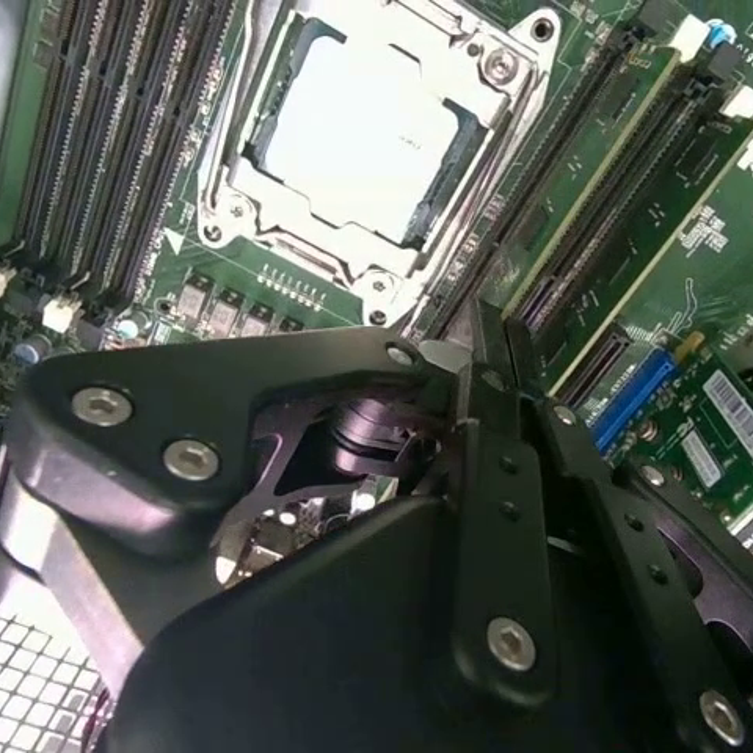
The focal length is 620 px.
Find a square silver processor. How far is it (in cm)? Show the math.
Location: (383, 129)
Edges: (268, 74), (497, 184)
Span in pixels = sqrt((497 - 268)**2 + (184 - 74)**2) = 254 px
Actual span ~ 6.8 cm
Depth = focal length * actual span / span in pixels = 620 * 6.8 / 254 = 16.6 cm
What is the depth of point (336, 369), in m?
0.104
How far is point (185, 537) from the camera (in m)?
0.069
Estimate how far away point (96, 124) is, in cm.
17.1
